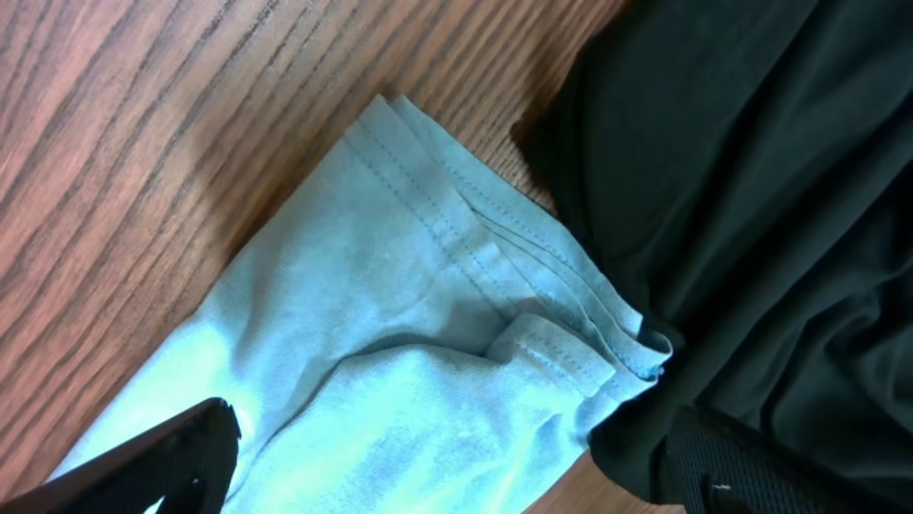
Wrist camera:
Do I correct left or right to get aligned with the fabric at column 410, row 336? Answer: left
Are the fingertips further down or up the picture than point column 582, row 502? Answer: up
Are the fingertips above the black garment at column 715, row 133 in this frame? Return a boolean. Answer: false
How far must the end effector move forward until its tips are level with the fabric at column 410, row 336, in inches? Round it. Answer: 3
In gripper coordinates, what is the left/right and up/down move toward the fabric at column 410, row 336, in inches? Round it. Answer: 1 left; 1 down
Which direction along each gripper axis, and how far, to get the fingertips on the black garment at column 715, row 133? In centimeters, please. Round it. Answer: 8 right; 5 up; 8 forward
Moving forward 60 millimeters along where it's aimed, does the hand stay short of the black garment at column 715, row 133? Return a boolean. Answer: true
